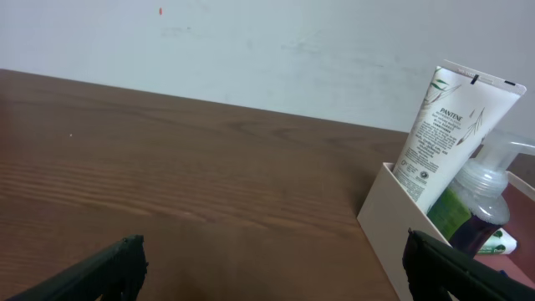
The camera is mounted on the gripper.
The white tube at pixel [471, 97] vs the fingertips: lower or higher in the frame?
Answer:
higher
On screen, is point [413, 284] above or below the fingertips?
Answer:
below
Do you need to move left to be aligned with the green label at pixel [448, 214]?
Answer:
no
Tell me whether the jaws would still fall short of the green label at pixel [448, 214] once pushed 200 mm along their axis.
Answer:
no
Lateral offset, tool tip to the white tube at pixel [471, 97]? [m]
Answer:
right: 0.179 m
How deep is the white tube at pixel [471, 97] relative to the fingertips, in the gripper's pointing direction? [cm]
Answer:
16.4 cm
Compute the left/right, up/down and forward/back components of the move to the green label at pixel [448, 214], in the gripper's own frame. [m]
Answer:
right: 0.186 m, down: 0.108 m, forward: 0.150 m
